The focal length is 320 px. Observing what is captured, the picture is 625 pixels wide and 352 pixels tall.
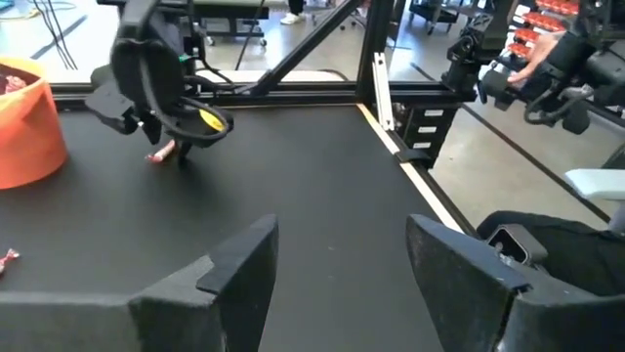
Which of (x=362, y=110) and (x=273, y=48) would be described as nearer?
(x=362, y=110)

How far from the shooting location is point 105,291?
0.292 meters

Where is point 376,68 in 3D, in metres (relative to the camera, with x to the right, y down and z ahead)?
(0.120, -0.215, 0.617)

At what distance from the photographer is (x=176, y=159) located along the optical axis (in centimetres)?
45.4

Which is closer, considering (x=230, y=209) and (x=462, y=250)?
(x=462, y=250)

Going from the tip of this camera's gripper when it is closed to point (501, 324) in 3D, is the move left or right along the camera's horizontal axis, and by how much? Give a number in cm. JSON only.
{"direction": "right", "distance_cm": 2.6}

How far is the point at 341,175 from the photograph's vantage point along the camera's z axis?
467 mm

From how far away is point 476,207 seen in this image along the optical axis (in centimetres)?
178.1

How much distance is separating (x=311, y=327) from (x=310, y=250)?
0.285 feet

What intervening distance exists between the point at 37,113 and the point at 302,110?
15.48 inches

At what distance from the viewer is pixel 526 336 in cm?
5.5

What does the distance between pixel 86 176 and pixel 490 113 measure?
3.105 m

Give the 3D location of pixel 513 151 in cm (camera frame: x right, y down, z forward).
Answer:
(147.0, -20.7, 232.9)

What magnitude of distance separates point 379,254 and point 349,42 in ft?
11.917

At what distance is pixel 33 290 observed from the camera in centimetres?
28.5

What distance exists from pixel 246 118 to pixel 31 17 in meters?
4.553

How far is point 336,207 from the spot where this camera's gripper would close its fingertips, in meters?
0.303

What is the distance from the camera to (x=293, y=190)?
0.430 m

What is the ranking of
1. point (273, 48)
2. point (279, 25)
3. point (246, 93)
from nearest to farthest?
point (246, 93) → point (273, 48) → point (279, 25)

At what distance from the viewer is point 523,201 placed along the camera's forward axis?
1.865 meters

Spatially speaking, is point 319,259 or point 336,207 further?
point 336,207

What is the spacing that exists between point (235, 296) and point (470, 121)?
293.8 centimetres

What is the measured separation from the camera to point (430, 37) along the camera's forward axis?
161.84 inches

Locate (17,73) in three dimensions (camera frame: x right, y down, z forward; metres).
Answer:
(-0.339, -0.120, 0.358)

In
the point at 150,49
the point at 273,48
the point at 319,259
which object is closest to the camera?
the point at 150,49

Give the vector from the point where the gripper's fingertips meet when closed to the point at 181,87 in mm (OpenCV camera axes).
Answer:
(-141, -109, 199)

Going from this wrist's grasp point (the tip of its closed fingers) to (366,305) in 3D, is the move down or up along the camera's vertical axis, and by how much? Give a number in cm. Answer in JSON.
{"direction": "down", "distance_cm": 10.4}
